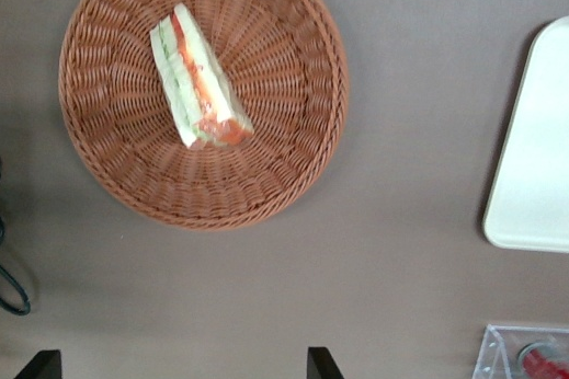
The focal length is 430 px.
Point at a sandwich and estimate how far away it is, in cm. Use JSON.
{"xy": [200, 81], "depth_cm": 38.1}
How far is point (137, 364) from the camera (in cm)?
60.8
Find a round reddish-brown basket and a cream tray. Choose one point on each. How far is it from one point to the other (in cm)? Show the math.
Round reddish-brown basket: pixel (112, 153), depth ≈ 47.6 cm
Cream tray: pixel (550, 137), depth ≈ 48.7 cm
Difference in the image plane ≈ 50.1 cm
Depth difference = 48.7 - 47.6 = 1.1 cm
Straight-line distance = √(difference in the image plane² + depth difference²) = √(50.1² + 1.1²) = 50.1 cm
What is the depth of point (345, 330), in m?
0.58
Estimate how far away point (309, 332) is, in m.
0.58
